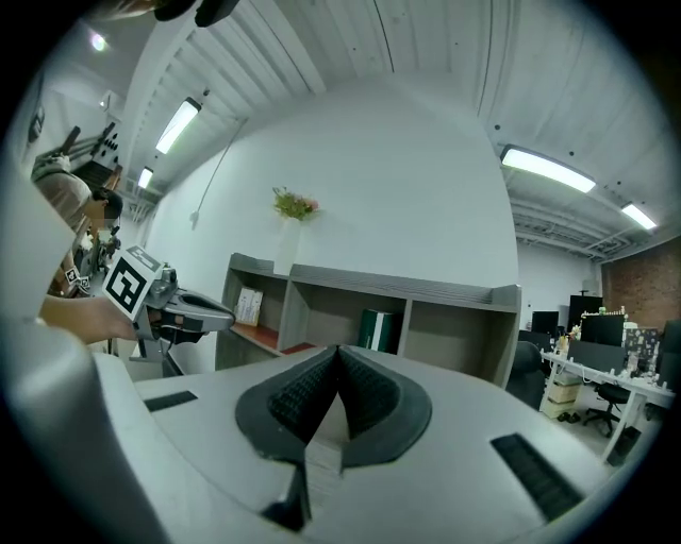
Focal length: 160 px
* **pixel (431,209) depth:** 0.455 m
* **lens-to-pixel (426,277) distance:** 0.429 m
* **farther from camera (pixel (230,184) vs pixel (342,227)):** pixel (230,184)
